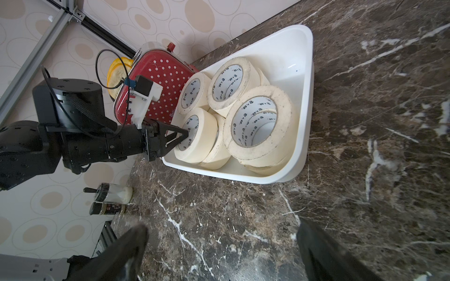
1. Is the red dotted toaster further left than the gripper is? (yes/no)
yes
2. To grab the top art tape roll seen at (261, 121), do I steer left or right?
right
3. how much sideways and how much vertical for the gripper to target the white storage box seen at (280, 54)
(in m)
right 0.105, up 0.090
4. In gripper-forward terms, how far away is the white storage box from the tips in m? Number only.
0.279
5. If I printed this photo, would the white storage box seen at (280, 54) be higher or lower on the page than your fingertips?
higher
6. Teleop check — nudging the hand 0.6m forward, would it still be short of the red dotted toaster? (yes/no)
no
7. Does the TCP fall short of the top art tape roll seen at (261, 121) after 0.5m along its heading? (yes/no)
no
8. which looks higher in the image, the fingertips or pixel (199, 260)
the fingertips
